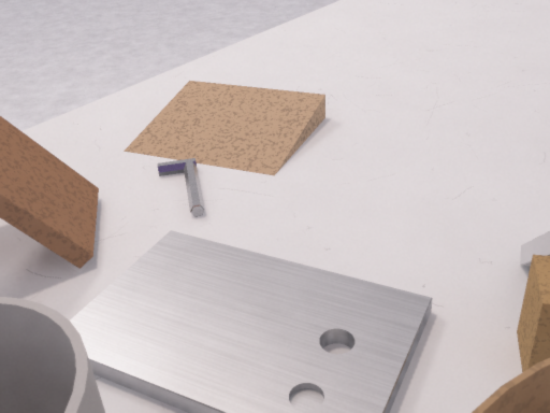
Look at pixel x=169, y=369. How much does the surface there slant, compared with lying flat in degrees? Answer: 0
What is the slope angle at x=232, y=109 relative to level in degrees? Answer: 11
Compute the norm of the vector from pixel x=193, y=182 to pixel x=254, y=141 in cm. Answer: 7.1
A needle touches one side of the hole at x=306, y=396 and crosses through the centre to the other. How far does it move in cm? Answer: 1.4
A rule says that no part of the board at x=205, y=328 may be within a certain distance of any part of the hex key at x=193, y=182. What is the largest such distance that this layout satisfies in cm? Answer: 2.7
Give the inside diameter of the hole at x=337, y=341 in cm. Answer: 1.5
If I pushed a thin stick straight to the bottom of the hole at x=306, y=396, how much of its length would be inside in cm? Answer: 0.3
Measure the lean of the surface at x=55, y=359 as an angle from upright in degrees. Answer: 0
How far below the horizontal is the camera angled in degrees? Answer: 32
